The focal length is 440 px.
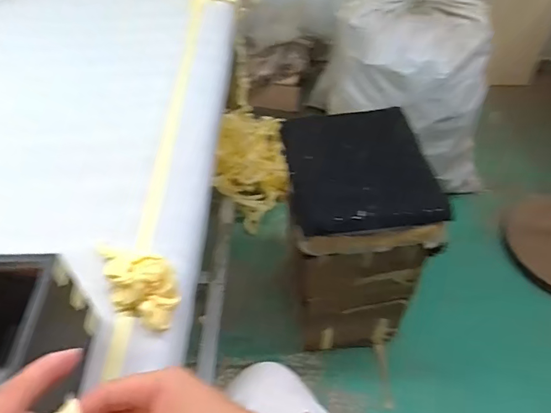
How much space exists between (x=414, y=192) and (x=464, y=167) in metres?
0.82

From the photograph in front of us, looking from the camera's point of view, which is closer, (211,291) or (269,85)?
(211,291)

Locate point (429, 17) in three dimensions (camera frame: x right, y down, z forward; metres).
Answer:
(0.432, -0.530, 1.257)

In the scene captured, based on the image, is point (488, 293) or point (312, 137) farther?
point (488, 293)

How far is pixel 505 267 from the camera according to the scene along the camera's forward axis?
143.2 centimetres

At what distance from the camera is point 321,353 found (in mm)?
1195

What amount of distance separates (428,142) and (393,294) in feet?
1.66

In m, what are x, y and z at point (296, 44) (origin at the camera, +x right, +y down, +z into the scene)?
(0.083, -0.651, 1.781)

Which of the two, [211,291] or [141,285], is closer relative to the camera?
[141,285]

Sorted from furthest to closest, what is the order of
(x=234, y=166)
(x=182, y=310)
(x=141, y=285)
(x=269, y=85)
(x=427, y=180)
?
1. (x=269, y=85)
2. (x=234, y=166)
3. (x=427, y=180)
4. (x=182, y=310)
5. (x=141, y=285)

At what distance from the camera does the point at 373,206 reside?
2.645ft

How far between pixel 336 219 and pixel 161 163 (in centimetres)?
33.1

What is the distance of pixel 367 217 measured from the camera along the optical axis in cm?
79.4

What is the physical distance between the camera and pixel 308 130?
940mm

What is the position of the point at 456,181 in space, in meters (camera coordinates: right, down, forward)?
(0.608, -0.085, 1.511)

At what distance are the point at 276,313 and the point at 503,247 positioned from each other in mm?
764

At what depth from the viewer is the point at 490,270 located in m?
1.46

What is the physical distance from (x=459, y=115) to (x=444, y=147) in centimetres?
9.9

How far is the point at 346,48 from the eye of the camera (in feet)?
4.33

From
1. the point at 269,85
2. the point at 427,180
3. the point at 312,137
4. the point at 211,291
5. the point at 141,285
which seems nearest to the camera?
the point at 141,285

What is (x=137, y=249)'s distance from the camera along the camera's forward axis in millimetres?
577

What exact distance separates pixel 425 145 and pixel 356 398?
2.409 ft

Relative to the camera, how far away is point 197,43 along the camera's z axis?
2.846ft
